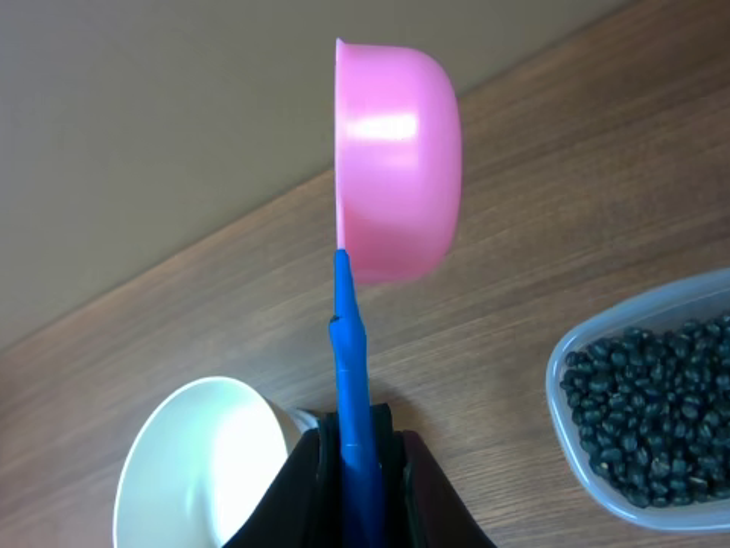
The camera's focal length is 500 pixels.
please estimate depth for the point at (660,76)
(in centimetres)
I'd say 41.0 centimetres.
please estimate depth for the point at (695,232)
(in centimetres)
I'd say 35.2 centimetres.
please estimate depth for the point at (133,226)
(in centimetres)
I'd say 58.5 centimetres.
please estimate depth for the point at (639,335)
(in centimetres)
I'd say 28.9 centimetres.
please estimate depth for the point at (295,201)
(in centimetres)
I'd say 56.5 centimetres.
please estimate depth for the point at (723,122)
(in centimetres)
I'd say 37.2 centimetres.
